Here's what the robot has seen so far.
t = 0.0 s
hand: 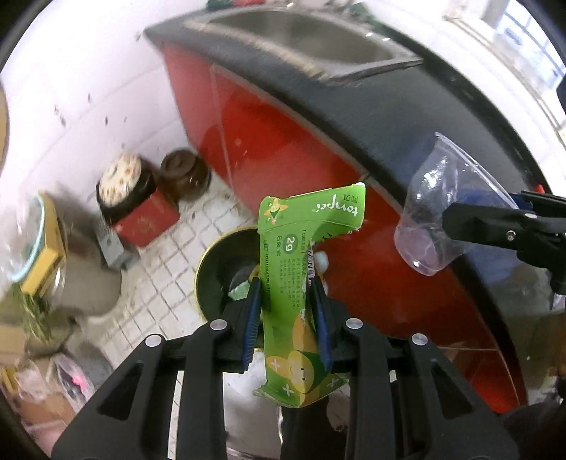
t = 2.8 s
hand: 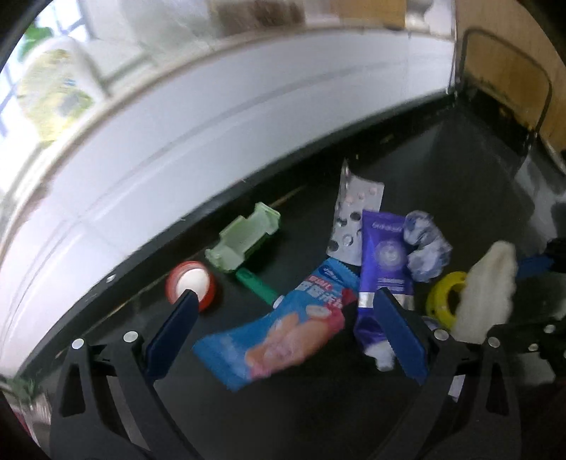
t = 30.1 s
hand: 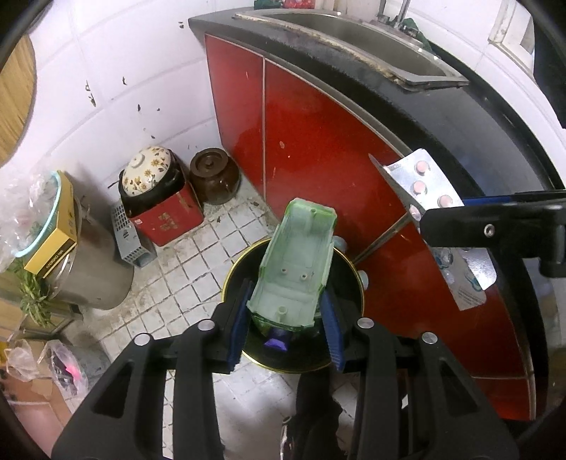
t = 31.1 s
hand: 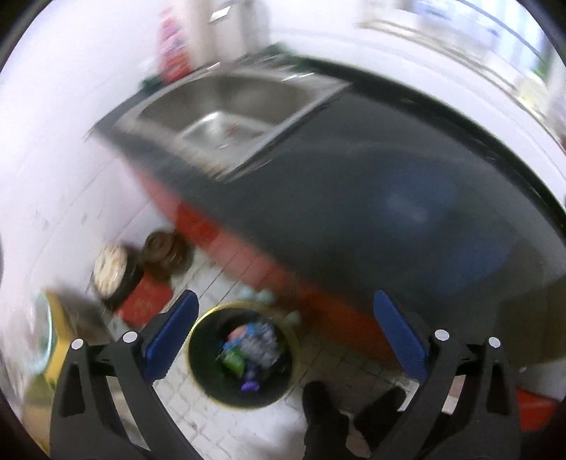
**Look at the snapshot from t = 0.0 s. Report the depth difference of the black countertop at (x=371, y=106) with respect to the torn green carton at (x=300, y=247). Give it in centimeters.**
10.9

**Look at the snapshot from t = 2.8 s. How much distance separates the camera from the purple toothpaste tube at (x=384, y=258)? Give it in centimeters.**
17.5

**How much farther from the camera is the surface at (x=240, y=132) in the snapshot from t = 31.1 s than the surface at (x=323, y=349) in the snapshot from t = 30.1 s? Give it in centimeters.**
22.8

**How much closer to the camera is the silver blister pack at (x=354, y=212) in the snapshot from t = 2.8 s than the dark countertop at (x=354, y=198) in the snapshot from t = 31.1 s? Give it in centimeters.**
3.5

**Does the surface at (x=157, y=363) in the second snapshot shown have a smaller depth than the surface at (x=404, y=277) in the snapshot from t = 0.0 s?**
Yes

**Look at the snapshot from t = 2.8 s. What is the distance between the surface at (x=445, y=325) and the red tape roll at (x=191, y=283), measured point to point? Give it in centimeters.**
23.3

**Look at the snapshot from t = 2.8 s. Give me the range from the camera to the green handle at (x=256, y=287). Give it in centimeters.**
18.5

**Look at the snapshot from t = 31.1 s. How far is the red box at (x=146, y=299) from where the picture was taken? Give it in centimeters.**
76.8

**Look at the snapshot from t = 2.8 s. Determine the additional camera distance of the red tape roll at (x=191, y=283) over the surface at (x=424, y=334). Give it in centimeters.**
13.0

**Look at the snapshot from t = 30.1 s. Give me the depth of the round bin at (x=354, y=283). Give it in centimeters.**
38.2

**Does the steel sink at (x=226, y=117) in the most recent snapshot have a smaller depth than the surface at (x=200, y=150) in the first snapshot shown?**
Yes

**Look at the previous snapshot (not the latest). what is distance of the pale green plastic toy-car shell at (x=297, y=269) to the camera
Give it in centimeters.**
11.5

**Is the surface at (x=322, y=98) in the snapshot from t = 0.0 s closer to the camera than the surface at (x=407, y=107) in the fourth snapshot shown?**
Yes

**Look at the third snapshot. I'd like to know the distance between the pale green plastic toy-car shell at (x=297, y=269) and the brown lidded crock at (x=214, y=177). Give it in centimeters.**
78.8

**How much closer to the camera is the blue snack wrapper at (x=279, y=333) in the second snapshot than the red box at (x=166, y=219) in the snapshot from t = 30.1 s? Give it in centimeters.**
63.9

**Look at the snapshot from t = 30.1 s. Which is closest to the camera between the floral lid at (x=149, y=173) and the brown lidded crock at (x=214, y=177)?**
floral lid

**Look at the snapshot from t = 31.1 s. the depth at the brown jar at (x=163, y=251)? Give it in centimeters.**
84.8

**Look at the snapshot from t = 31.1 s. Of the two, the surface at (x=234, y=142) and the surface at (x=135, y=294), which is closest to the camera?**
surface at (x=234, y=142)

